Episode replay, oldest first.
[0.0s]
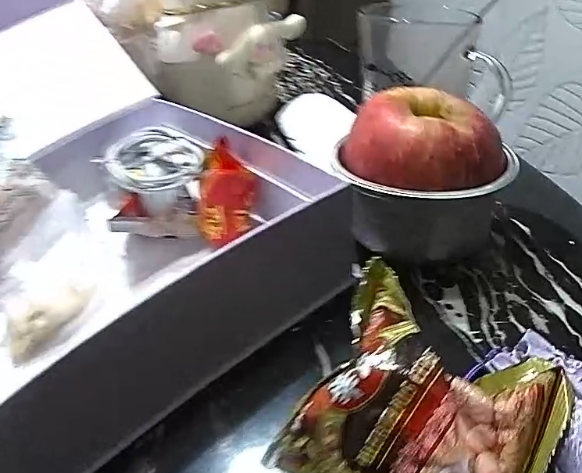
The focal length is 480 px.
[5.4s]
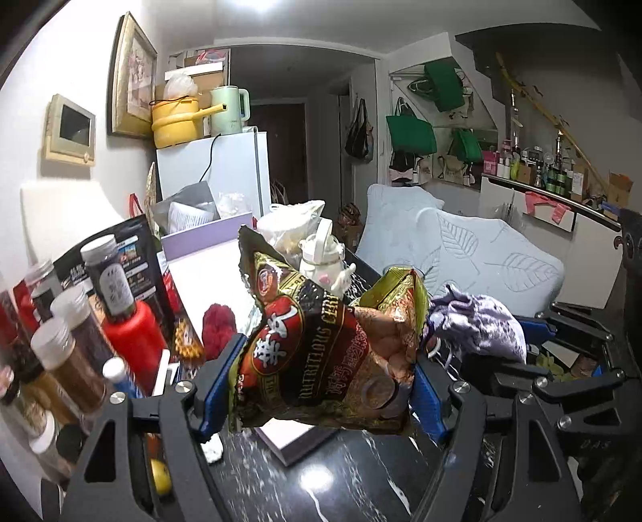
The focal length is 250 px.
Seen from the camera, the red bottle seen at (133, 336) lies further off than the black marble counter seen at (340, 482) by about 46 millimeters.
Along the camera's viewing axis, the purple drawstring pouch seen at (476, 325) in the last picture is 99 millimeters out.
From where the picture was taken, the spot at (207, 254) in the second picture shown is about 501 millimeters away.
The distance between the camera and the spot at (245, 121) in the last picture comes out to 1059 millimeters.
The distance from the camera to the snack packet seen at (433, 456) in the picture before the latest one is 127 millimeters.
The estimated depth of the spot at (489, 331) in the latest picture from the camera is 96 millimeters.
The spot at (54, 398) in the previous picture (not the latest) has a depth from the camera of 153 millimeters.
